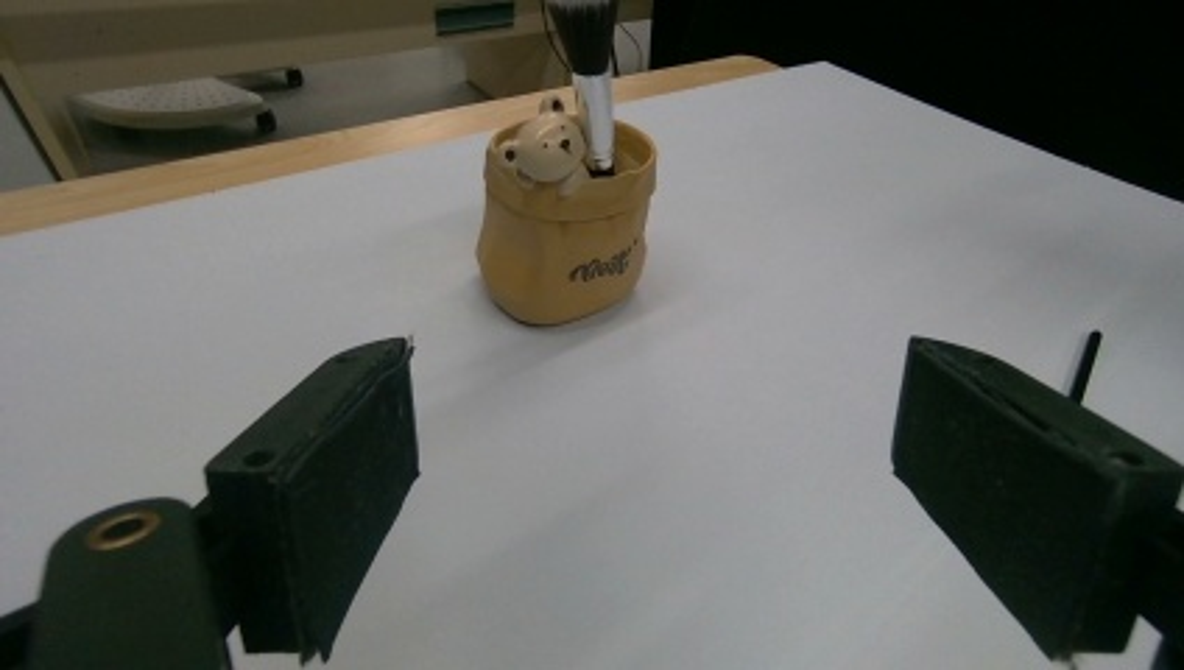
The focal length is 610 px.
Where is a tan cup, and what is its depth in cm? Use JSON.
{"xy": [559, 244], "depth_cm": 26.5}
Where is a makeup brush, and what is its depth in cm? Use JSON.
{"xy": [576, 34], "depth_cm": 20.2}
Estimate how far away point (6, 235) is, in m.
0.346
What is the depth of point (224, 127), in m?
1.729
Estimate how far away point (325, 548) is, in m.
0.070
